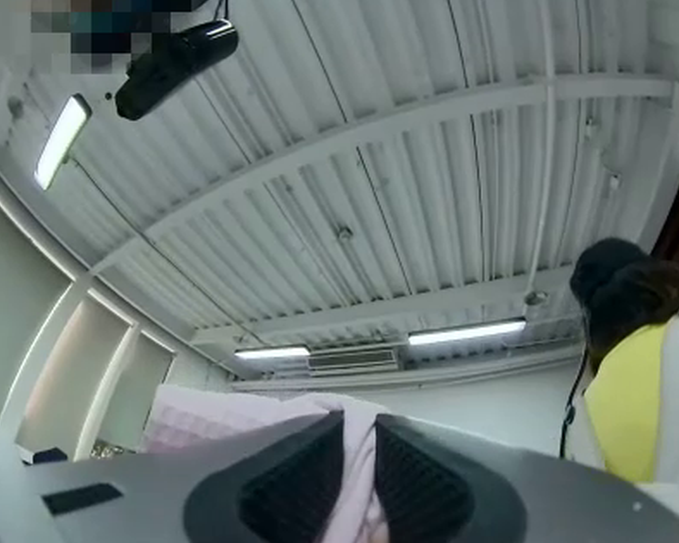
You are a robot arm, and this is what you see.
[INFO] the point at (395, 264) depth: 2304 mm
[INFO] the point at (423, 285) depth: 2465 mm
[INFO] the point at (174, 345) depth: 3797 mm
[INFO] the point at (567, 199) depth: 1538 mm
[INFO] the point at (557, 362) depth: 2668 mm
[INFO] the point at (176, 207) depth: 1974 mm
